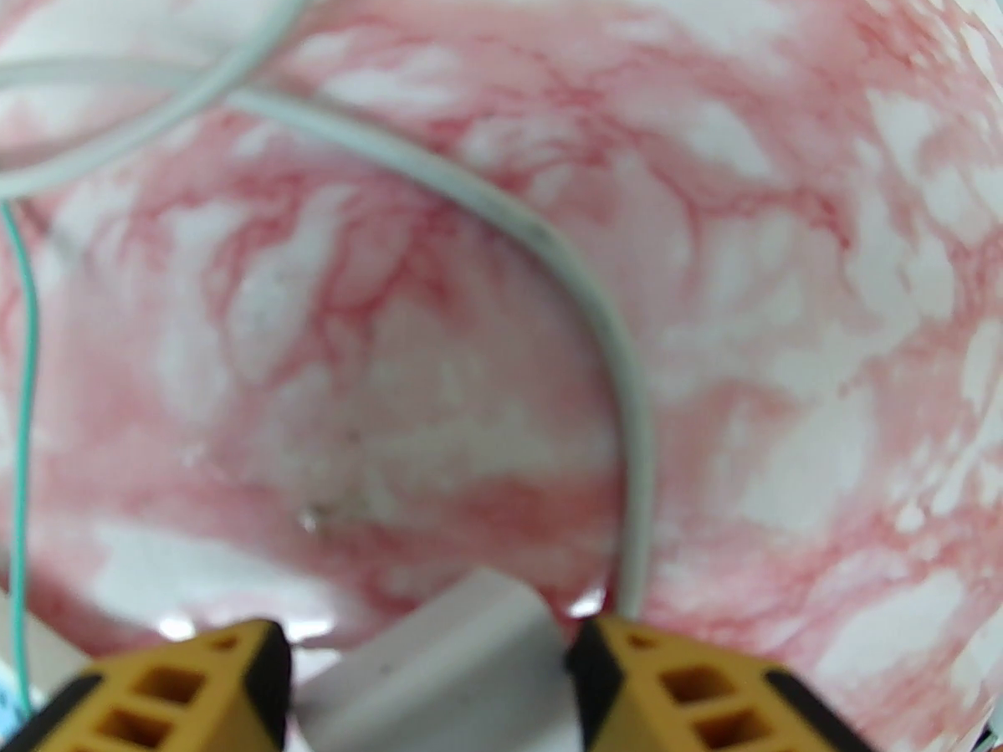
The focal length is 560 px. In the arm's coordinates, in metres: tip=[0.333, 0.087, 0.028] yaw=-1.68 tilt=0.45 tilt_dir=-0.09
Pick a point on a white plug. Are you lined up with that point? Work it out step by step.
White plug: at (447, 724)
Going straight down, the gripper lands at: (446, 656)
Error right in the image ≈ -0.001 m
Error up in the image ≈ -0.013 m
Image right, in the arm's axes = (cos(yaw), sin(yaw)) = (cos(-1.68), sin(-1.68)) = (-0.109, -0.994)
Image up, in the arm's axes = (-sin(yaw), cos(yaw)) = (0.994, -0.109)
Move = error right × image right + error up × image up = -0.001 × (-0.109, -0.994) + (-0.013) × (0.994, -0.109) = (-0.013, 0.002) m
New position = tip + move = (0.333, 0.087) + (-0.013, 0.002) = (0.320, 0.089) m
Distance to move = √((-0.013)² + 0.002²) = 0.013 m
Lined up (within 0.02 m)? 0.013 < 0.02, so yes
